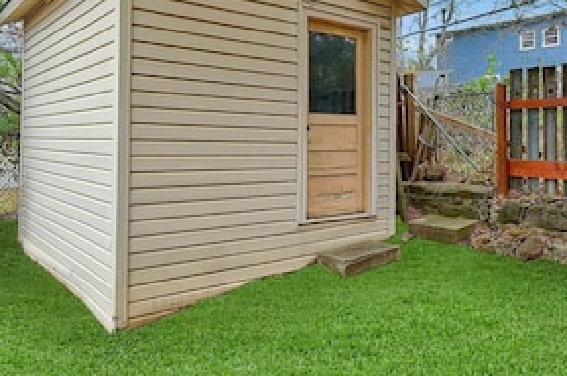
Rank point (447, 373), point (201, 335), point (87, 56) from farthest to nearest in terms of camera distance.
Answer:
point (87, 56)
point (201, 335)
point (447, 373)

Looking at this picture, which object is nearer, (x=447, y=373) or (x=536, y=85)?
(x=447, y=373)

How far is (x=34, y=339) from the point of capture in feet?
11.4

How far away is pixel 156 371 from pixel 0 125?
17.4 feet

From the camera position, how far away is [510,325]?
3.12 m

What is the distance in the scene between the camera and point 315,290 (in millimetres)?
4012

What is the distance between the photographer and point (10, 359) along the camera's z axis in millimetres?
3182

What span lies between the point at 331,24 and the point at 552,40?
14.4 m

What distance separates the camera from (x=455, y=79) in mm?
18543

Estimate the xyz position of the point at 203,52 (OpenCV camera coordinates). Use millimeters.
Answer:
(-582, -1017, 3872)

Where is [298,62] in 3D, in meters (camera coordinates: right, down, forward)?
(0.13, -1.08, 4.40)

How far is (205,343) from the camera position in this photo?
328 centimetres

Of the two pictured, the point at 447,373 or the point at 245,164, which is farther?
the point at 245,164

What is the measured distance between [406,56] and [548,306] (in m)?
11.4

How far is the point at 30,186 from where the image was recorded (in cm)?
589

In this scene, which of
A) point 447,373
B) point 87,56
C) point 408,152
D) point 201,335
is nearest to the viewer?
point 447,373

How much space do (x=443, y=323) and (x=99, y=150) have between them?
103 inches

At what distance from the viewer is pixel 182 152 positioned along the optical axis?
3.82m

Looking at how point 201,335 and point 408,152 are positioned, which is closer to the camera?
point 201,335

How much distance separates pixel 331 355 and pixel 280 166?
1780 mm

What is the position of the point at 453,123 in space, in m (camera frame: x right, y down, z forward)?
(2.01, -0.78, 6.08)

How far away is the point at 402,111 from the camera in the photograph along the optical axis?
19.9 feet

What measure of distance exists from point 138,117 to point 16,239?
12.4 ft
